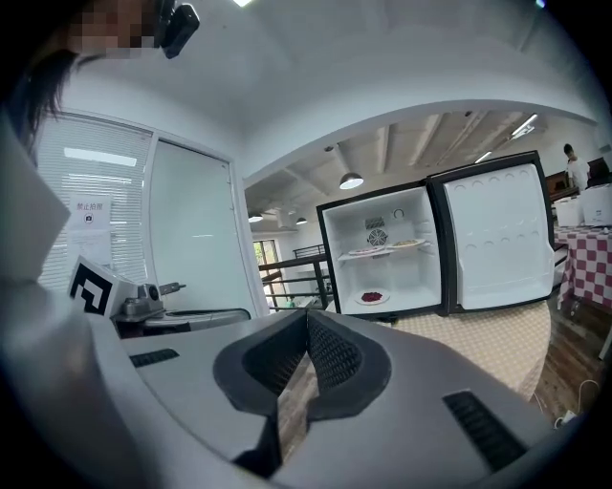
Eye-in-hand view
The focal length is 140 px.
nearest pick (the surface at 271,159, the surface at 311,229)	surface at 271,159
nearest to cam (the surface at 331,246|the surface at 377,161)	surface at 331,246
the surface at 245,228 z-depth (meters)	1.70
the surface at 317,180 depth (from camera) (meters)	4.55
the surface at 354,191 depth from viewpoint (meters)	5.14
